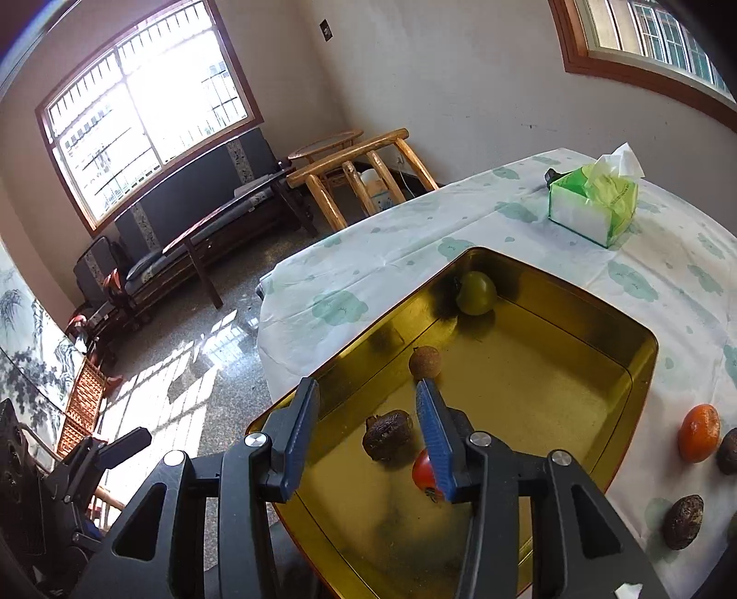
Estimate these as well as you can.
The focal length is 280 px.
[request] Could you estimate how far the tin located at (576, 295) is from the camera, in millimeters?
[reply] roughly 165 millimeters
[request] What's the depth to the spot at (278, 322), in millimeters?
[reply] roughly 305 millimeters
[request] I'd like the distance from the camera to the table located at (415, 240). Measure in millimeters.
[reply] roughly 351 millimeters
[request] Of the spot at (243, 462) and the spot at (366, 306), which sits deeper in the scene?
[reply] the spot at (366, 306)
